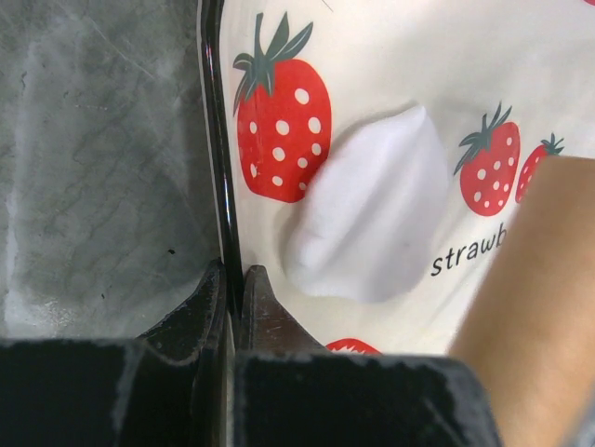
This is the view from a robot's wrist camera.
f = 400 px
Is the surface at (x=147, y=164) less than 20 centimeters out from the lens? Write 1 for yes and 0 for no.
1

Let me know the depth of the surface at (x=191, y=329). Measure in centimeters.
8.3 centimeters

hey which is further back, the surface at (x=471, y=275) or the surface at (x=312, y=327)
the surface at (x=471, y=275)

